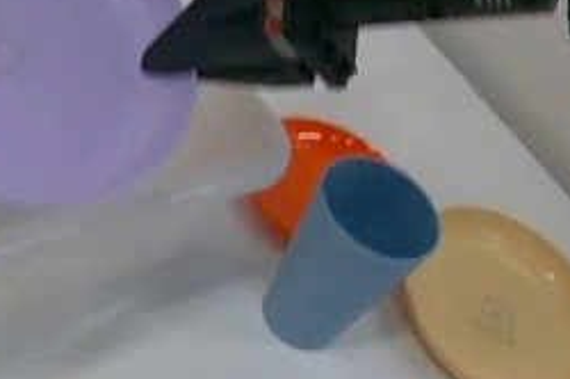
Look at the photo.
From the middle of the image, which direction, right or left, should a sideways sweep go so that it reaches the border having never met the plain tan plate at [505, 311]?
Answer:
left
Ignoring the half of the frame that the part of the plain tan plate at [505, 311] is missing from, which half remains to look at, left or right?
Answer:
right
